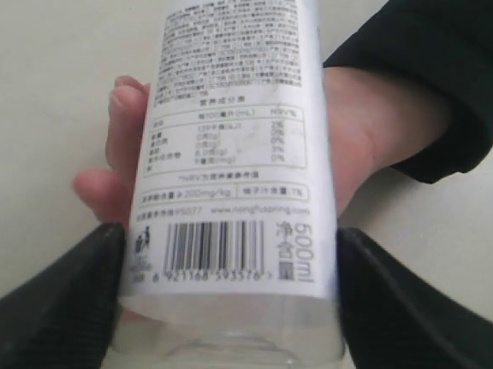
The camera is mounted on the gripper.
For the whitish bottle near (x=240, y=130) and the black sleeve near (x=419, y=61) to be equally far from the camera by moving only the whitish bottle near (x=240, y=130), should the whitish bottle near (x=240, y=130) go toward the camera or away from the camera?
away from the camera
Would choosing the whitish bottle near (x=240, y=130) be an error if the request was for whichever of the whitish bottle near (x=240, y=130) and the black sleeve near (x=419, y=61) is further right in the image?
yes
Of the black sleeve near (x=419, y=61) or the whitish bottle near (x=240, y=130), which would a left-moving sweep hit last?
the whitish bottle
